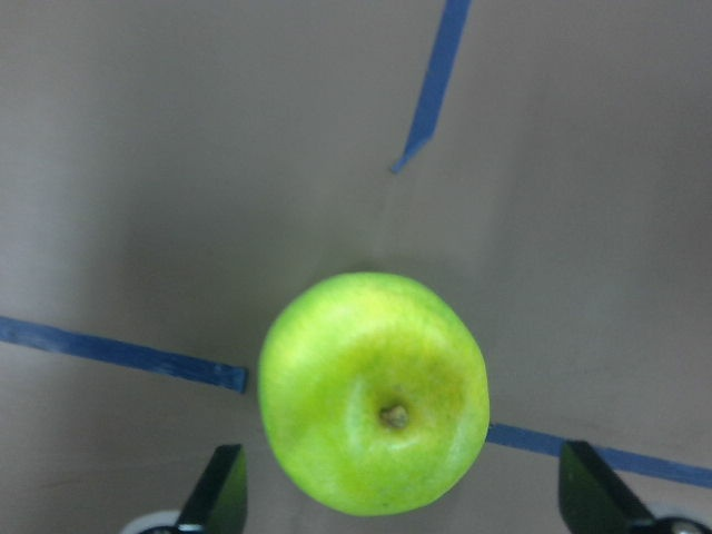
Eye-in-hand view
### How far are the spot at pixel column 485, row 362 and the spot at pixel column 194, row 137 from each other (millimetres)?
Estimated: 154 mm.

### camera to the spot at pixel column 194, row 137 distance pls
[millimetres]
It's roughly 199 mm from the lens.

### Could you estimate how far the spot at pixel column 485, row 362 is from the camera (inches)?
Maybe 9.0 in.

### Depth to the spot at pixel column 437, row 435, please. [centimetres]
Roughly 16.3 cm from the viewpoint.

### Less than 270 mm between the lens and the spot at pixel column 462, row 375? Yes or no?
yes

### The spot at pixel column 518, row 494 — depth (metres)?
0.242 m or so.

